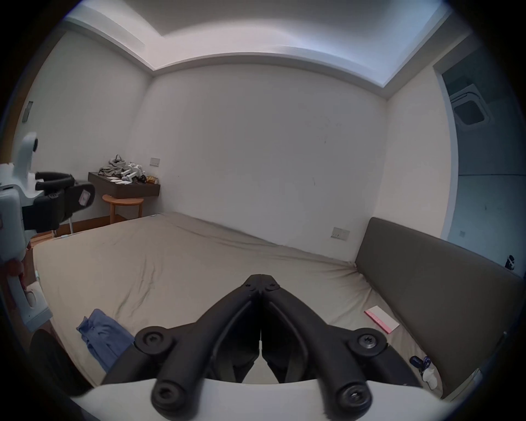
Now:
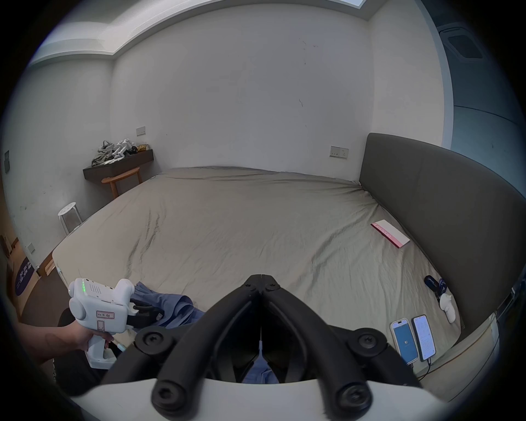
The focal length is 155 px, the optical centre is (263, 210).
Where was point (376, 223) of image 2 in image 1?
[368, 310]
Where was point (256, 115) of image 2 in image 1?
[269, 185]
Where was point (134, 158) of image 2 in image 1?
[140, 187]
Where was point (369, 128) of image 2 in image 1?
[372, 212]
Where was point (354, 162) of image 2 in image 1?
[352, 244]
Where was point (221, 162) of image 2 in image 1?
[224, 222]
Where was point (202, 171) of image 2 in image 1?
[204, 226]
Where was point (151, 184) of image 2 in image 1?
[150, 223]
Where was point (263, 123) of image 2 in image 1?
[274, 194]
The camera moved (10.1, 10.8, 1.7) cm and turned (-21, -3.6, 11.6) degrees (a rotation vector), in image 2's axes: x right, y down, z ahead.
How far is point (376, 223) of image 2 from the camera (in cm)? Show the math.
In image 1: (368, 310)
Lens distortion: too large to triangulate
Depth ≈ 70.7 cm
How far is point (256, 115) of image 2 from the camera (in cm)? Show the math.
In image 1: (269, 185)
Lens distortion: too large to triangulate
Depth ≈ 119.0 cm
